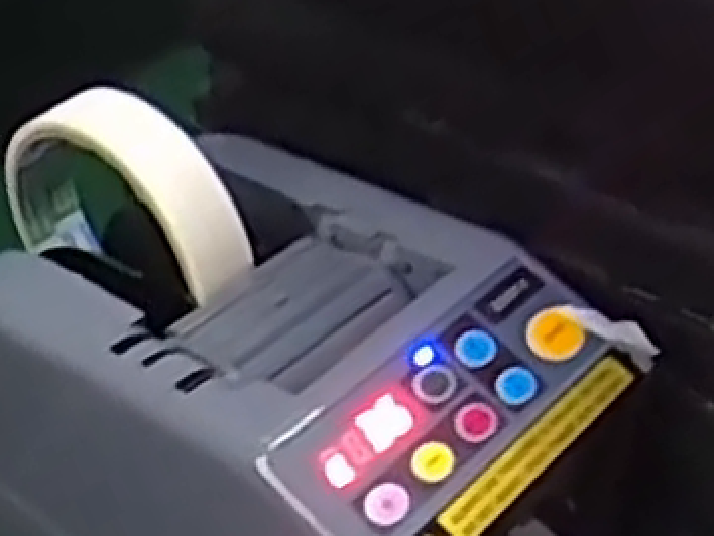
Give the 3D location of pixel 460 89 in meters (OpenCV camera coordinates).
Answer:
(0.028, -0.049, 0.375)

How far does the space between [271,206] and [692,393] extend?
13.3cm

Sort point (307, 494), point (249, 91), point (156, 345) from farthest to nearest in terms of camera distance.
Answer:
point (249, 91) > point (156, 345) > point (307, 494)

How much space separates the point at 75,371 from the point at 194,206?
5.6 cm

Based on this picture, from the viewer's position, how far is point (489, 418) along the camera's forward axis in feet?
1.102

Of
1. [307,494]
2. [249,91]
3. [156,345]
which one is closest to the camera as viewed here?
[307,494]

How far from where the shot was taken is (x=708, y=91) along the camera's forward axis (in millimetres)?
329

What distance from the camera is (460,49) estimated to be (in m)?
0.367

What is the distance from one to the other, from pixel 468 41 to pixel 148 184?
0.094 m

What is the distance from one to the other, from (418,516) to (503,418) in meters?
0.037

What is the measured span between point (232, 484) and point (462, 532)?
0.055 metres

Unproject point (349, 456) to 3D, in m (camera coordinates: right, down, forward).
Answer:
(-0.002, 0.044, 0.320)

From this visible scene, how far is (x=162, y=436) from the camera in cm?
33.7

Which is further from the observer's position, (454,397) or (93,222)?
(93,222)

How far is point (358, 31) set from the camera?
385 millimetres

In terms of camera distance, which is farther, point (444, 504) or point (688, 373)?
point (688, 373)

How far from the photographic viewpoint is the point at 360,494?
0.315 meters

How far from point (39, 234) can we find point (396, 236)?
0.398 feet

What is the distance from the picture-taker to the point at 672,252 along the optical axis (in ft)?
1.200

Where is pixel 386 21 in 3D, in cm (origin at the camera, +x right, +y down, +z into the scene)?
(0.8, -6.8, 37.7)

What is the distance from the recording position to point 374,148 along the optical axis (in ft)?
1.327

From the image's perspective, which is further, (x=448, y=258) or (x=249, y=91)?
(x=249, y=91)

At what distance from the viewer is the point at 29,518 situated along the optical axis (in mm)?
422
